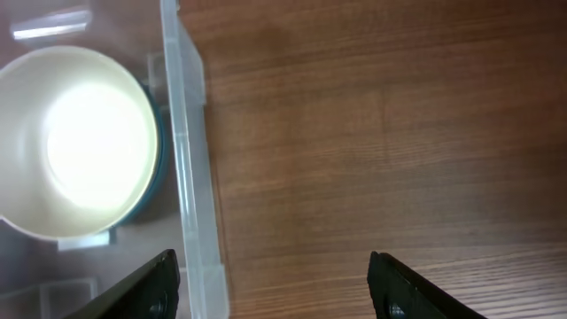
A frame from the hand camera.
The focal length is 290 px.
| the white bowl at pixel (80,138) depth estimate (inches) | 14 |
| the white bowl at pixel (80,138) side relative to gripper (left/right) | left |
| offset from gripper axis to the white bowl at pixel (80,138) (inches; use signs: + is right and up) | [-10, -2] |
